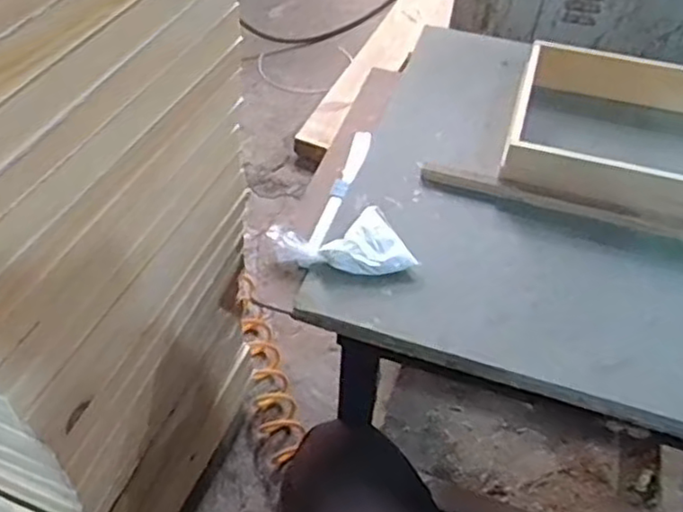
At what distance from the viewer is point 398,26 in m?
1.937

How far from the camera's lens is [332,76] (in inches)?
70.81

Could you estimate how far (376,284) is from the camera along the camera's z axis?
28.76 inches

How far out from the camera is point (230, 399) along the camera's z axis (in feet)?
3.448

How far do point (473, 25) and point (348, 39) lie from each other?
38.7 centimetres

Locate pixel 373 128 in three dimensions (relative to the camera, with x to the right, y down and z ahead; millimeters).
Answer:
(42, -171, 917)

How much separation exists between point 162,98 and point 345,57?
135.4cm

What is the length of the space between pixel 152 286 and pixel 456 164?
1.340 feet

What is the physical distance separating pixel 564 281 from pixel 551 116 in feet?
0.981

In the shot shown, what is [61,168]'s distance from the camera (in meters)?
0.485

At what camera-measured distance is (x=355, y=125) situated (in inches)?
36.39

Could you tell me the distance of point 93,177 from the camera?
0.531 metres

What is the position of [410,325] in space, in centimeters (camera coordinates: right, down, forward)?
(6.8, 7.0, 69.8)

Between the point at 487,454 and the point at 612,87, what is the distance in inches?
23.06

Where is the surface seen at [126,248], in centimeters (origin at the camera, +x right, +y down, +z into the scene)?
(-19.8, -0.7, 61.3)

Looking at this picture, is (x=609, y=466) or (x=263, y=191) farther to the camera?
(x=263, y=191)

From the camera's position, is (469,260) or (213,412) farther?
(213,412)

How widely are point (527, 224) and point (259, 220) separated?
30.03 inches

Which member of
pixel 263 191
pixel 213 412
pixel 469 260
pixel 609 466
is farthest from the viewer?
pixel 263 191

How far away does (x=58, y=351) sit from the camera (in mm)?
556

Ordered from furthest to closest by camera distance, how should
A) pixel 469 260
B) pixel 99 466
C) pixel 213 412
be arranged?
1. pixel 213 412
2. pixel 469 260
3. pixel 99 466

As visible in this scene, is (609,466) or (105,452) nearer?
(105,452)

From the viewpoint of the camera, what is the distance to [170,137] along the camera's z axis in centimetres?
62.4
